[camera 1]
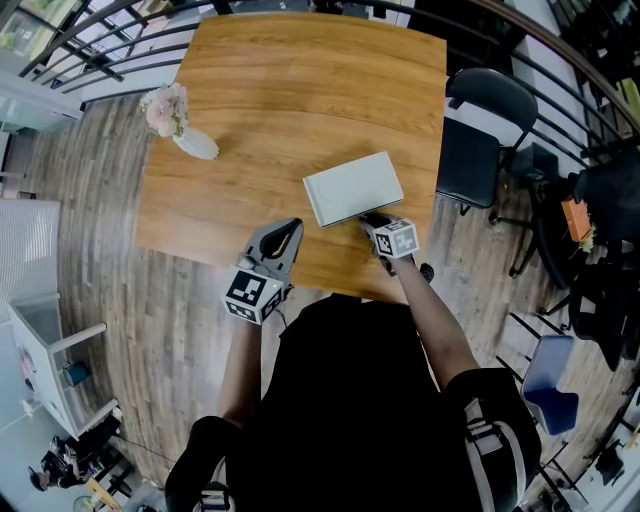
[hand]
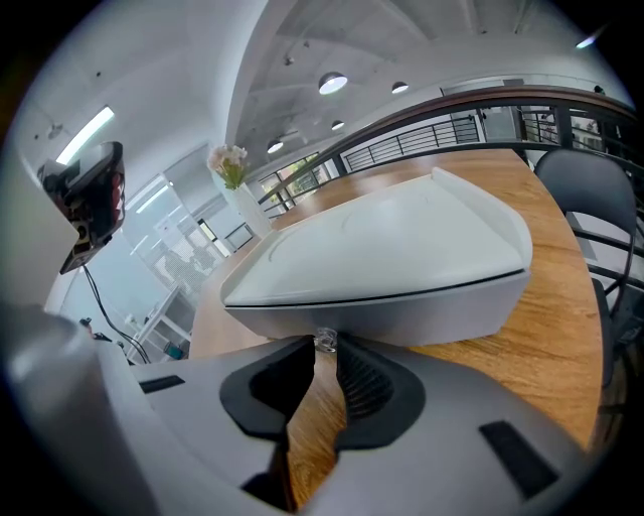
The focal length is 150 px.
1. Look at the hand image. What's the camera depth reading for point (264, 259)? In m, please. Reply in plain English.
Point (264, 259) sits about 0.16 m away.
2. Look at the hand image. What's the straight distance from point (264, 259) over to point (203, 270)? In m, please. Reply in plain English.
Looks like 3.09 m.
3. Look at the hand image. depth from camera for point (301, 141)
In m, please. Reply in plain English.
5.30 m or so.
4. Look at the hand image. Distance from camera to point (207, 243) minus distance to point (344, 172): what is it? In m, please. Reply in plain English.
Point (207, 243) is farther by 1.28 m.
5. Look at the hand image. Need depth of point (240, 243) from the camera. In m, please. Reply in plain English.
That's 4.82 m.
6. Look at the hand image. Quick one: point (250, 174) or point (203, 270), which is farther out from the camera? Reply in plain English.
Point (250, 174) is further away.
